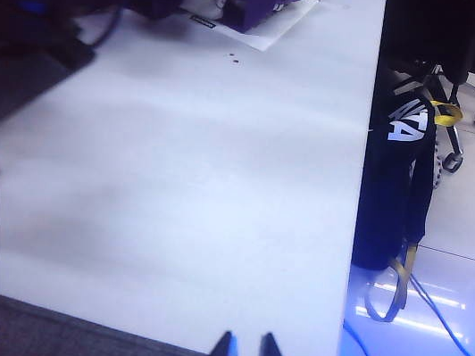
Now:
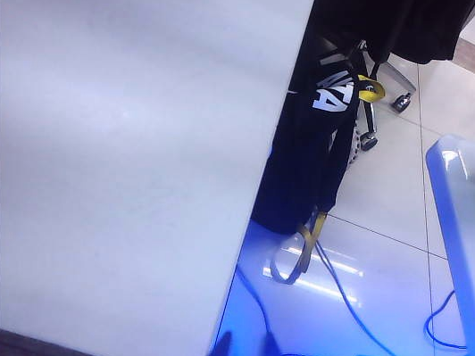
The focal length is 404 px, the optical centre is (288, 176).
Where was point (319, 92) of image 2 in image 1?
[392, 124]
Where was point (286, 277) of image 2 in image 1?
[383, 314]
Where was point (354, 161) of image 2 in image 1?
[437, 186]
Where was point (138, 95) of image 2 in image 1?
[241, 157]
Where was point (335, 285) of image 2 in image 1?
[437, 320]
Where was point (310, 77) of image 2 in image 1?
[381, 110]
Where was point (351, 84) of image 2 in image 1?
[424, 111]
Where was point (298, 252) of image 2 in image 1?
[393, 287]
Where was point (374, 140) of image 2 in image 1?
[459, 162]
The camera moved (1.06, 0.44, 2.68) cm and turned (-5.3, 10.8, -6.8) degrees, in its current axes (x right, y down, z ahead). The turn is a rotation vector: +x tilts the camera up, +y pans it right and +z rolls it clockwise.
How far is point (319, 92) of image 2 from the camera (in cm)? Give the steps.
In image 1: (392, 124)
Lens distortion: small
With the camera's turn undone = (392, 124) rotated by (5.3, -10.8, 6.8) degrees = (322, 96)
Disparity in y = 96 - 92 = 4 px, too small to triangulate
Depth by eye ≈ 90.6 cm
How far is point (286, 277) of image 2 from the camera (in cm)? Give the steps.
In image 1: (383, 314)
Lens distortion: small
With the camera's turn undone = (383, 314) rotated by (5.3, -10.8, 6.8) degrees = (290, 276)
Disparity in x = 290 - 286 = 4 px, too small to triangulate
Depth by eye ≈ 112.6 cm
